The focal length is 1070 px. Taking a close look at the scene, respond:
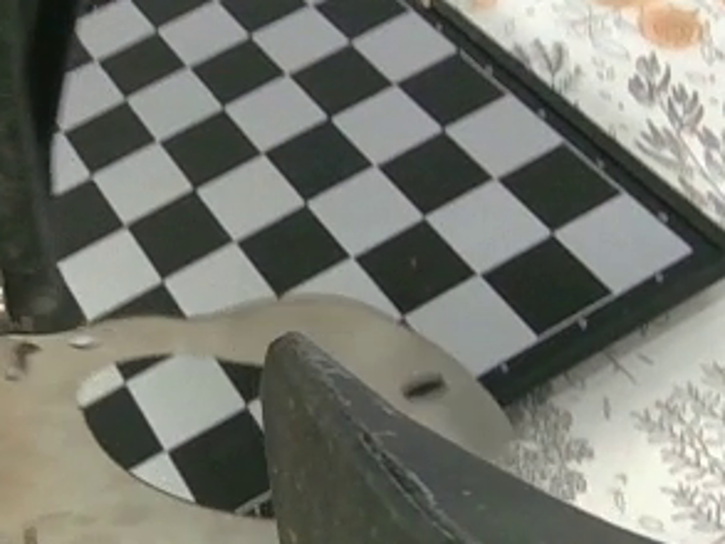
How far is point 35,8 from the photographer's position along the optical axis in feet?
0.56

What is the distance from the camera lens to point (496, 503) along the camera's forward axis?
3.61 inches

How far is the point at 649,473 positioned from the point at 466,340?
78mm

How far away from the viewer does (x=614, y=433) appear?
42.9 centimetres

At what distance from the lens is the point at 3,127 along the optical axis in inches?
5.68

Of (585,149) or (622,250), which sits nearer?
(622,250)

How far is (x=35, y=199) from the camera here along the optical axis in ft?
0.50

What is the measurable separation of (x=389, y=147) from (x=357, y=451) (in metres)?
0.39

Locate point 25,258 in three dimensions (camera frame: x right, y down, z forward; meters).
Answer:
(-0.050, -0.002, 0.154)

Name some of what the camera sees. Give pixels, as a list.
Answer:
- keyring [211, 473]

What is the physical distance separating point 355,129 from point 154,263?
11.1cm

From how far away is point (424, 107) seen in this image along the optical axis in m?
0.50

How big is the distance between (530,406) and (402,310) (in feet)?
0.20

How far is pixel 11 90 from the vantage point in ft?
0.47

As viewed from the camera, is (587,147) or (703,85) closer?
(587,147)

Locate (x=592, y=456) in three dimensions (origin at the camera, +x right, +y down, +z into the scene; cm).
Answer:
(8.0, 6.7, 42.5)

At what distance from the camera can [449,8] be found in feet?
1.76

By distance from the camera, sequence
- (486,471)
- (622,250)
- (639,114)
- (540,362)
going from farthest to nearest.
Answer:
(639,114), (622,250), (540,362), (486,471)
